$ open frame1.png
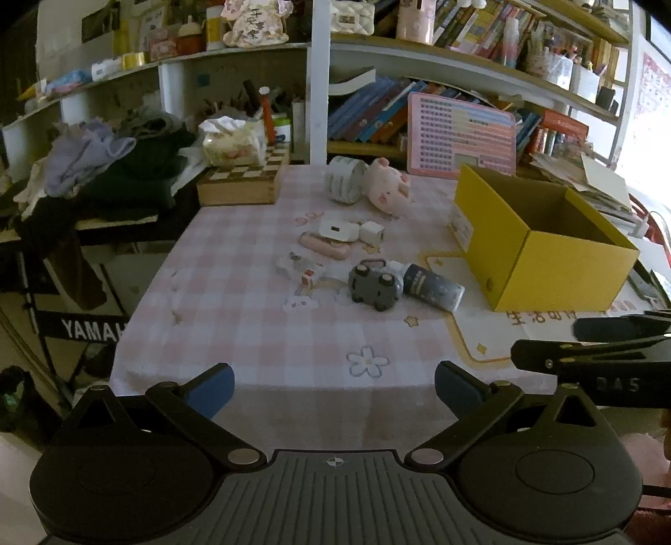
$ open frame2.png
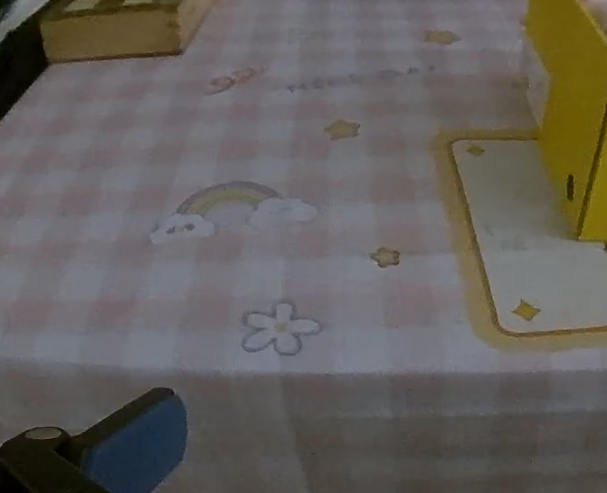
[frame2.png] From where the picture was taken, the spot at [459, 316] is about 33.4 centimeters away.
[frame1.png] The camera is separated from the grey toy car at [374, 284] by 33.5 centimeters.
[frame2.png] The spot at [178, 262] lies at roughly 37.8 centimeters from the camera.
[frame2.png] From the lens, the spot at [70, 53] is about 60.4 centimeters away.
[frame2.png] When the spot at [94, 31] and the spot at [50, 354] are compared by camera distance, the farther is the spot at [94, 31].
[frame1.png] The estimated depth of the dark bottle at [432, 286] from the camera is 34.5 centimeters.
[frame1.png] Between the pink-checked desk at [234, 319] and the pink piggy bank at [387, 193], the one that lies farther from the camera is the pink piggy bank.
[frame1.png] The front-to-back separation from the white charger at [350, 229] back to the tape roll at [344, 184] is 9.1 centimeters.
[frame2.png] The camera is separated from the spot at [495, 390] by 30.8 centimeters.
